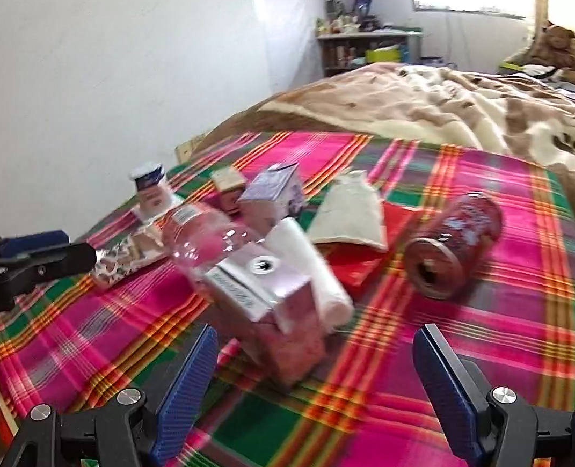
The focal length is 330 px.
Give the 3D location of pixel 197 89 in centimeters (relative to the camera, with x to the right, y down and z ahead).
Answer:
(-44.6, -70.0, 146.5)

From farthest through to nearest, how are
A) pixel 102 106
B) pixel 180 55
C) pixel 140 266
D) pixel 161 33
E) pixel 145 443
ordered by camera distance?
pixel 180 55, pixel 161 33, pixel 102 106, pixel 140 266, pixel 145 443

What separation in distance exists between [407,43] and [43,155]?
2235 millimetres

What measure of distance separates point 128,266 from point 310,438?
0.749 feet

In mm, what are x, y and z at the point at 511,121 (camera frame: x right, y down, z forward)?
(558, -294, 663)

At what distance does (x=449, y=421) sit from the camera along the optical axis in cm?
7.2

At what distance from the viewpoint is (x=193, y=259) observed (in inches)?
9.38

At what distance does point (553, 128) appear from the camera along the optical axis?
0.57 metres

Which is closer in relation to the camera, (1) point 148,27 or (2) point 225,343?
(2) point 225,343

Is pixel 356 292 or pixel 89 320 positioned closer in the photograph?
pixel 356 292

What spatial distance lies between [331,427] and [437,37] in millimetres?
2794

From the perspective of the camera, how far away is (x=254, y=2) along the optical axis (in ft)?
5.23

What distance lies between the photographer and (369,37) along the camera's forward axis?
2.15m

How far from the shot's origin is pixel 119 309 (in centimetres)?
26.4

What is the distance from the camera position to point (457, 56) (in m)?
2.08

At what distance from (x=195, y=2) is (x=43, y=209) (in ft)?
3.79

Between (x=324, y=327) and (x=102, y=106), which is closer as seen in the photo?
(x=324, y=327)

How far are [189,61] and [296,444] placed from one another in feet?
5.29

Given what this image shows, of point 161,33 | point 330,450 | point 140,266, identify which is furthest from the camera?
point 161,33

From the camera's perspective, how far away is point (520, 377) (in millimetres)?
148

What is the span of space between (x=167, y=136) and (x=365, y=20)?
1.78 meters

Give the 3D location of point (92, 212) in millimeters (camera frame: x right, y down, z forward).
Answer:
(-785, -89, 1162)

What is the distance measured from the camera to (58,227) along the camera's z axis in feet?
3.40
